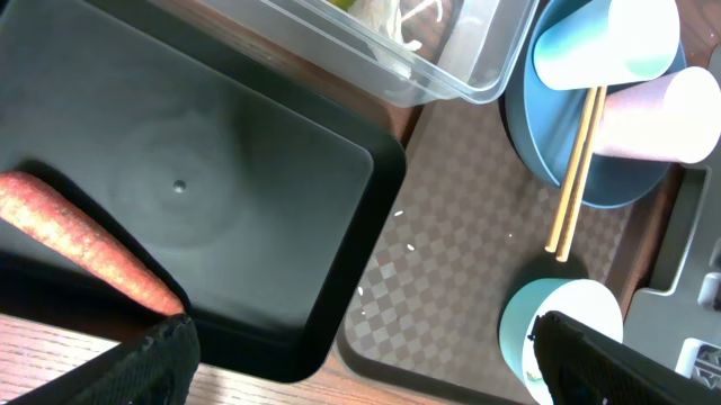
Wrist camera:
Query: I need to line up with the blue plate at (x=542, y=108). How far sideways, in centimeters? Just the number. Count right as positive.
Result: 17
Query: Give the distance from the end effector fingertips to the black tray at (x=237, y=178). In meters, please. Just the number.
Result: 0.20
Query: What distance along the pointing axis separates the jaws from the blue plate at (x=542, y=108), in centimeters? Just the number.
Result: 28
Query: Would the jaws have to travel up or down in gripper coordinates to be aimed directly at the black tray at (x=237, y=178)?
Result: down
